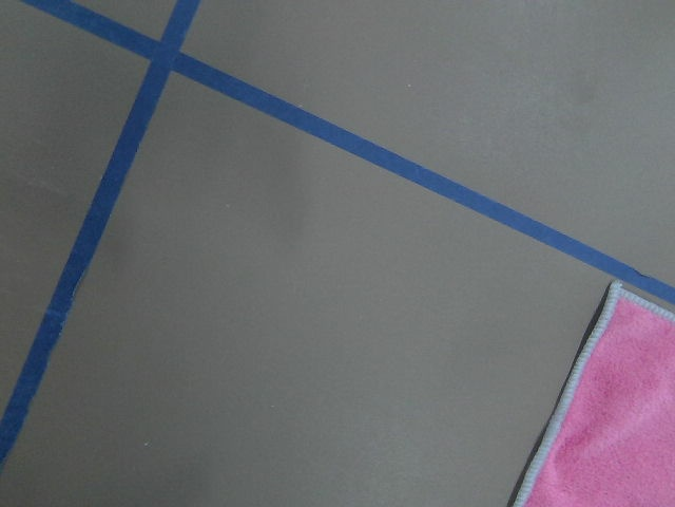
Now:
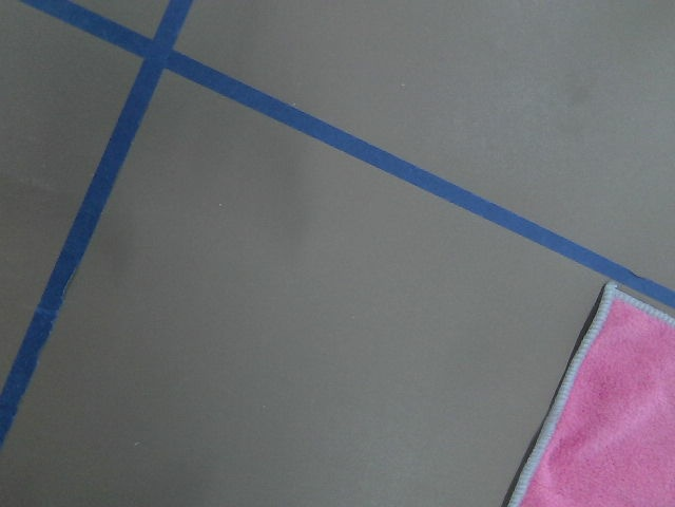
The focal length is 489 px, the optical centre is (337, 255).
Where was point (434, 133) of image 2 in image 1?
[440, 133]
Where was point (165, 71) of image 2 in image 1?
[172, 73]
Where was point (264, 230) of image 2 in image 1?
[271, 231]
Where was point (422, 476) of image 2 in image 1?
[429, 475]
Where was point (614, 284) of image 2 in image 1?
[619, 283]
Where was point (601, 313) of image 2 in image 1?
[607, 312]
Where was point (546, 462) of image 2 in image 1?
[552, 460]
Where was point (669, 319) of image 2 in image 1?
[674, 317]
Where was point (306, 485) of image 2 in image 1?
[314, 484]
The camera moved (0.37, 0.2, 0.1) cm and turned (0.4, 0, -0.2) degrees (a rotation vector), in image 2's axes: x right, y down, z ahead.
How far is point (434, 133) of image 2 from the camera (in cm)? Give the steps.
Same point in image 1: (440, 133)
Lens distortion: small
Corrected for the turn = (440, 133) rotated by (-0.4, 0, 0.2) degrees = (440, 137)
Disparity in x = 440 - 434 = 6 px, too small to triangulate
Depth by eye ≈ 27.5 cm
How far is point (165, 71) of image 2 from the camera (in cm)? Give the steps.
Same point in image 1: (172, 73)
Lens distortion: small
Corrected for the turn = (172, 73) rotated by (-0.4, 0, 0.2) degrees = (173, 76)
Disparity in x = 173 - 165 = 8 px, too small to triangulate
Depth by eye ≈ 24.4 cm
